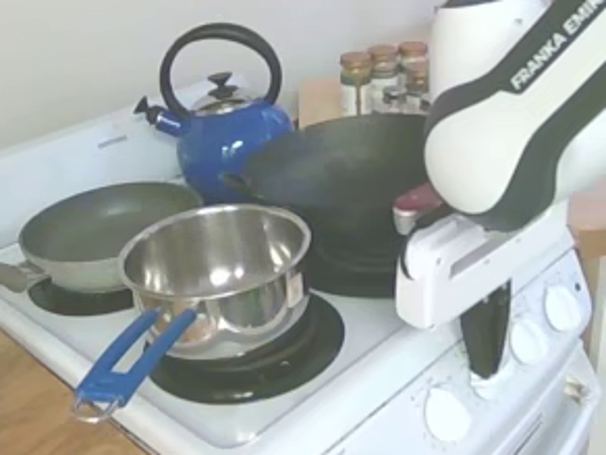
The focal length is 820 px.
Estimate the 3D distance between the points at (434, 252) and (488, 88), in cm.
17.9
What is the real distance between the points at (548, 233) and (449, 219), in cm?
13.4
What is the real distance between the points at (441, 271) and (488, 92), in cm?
19.5
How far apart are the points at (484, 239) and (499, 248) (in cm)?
2.2
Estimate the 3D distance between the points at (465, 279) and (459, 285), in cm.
0.8
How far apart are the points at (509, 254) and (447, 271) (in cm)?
8.4
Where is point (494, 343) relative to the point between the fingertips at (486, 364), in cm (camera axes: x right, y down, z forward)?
0.2, -2.4, -2.1
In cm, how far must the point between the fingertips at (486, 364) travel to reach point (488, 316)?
6.5
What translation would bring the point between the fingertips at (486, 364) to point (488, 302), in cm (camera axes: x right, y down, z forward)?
-0.9, -6.6, -4.4
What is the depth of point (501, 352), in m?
0.743
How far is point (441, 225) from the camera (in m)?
0.650
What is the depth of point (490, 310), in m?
0.715
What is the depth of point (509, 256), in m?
0.701
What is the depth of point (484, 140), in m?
0.498
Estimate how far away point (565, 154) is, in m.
0.493
